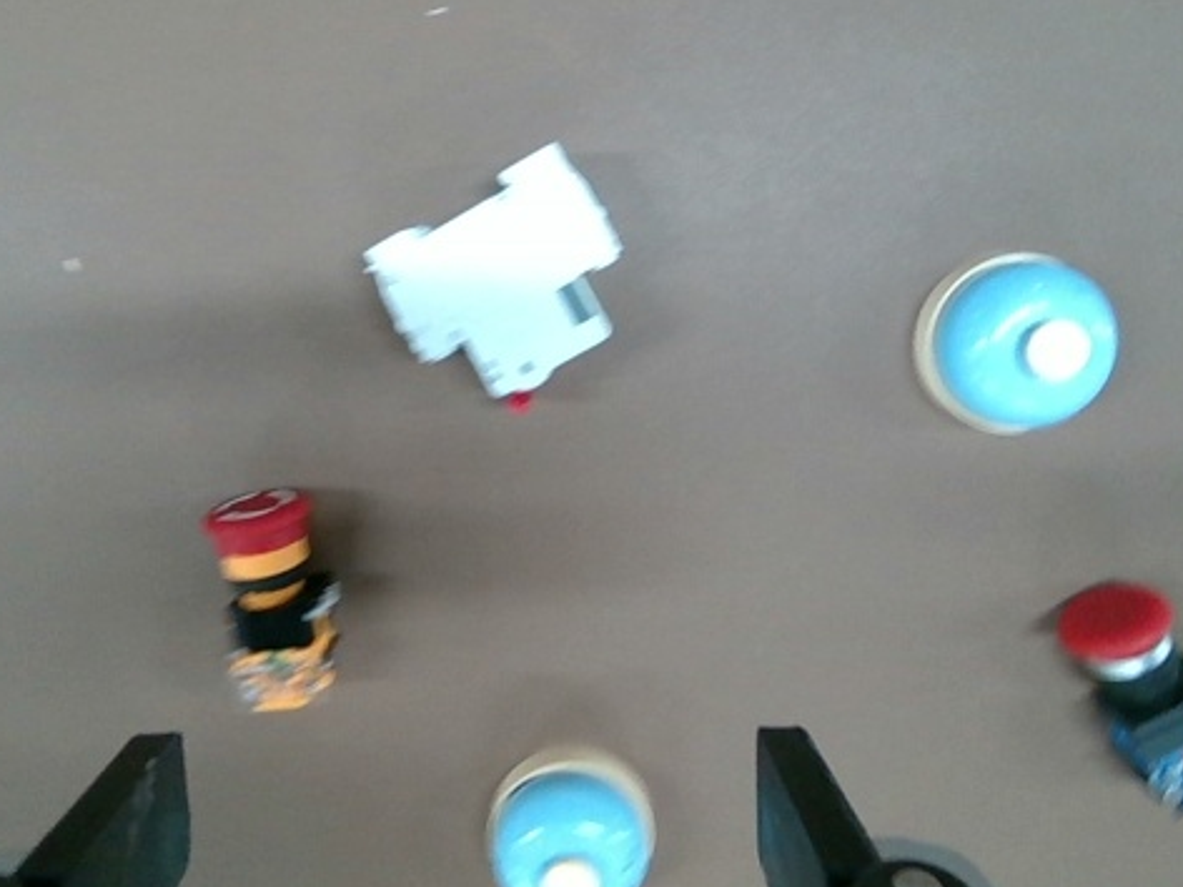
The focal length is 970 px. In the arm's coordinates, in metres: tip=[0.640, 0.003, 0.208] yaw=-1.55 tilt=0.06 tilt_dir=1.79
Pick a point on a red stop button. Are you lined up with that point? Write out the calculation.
Red stop button: pixel (1144, 677)
Going straight down, the gripper lands at: (533, 481)
Gap right in the image ~ 0.218 m
Gap up in the image ~ -0.067 m
Image right, in the arm's axes = (cos(yaw), sin(yaw)) = (cos(-1.55), sin(-1.55)) = (0.021, -1.000)
Image up, in the arm's axes = (-sin(yaw), cos(yaw)) = (1.000, 0.021)
Move = gap right * image right + gap up * image up = 0.218 * (0.021, -1.000) + (-0.067) * (1.000, 0.021) = (-0.062, -0.219) m
Target = tip + move = (0.640, 0.003) + (-0.062, -0.219) = (0.578, -0.216) m
Length of the move = sqrt((-0.062)**2 + (-0.219)**2) = 0.228 m
Lined up (within 0.02 m)? 0.228 >= 0.02, so no
